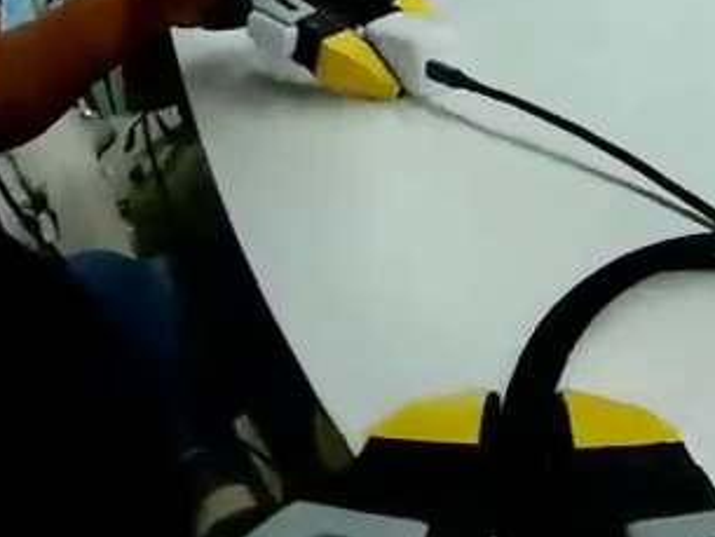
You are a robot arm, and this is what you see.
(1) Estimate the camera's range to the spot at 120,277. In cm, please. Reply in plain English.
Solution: 39 centimeters, roughly.
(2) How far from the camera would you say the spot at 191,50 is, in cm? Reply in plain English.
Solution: 40 centimeters, roughly.
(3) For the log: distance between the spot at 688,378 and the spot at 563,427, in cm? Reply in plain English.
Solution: Around 5 centimeters, point to point.
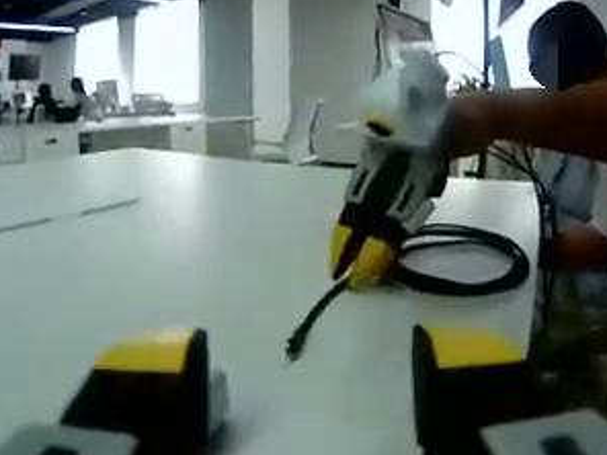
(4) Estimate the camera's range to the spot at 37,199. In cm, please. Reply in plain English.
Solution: 62 centimeters, roughly.
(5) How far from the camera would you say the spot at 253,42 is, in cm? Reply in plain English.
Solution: 418 centimeters, roughly.
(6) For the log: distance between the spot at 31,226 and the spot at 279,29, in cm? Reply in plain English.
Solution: Around 458 centimeters, point to point.
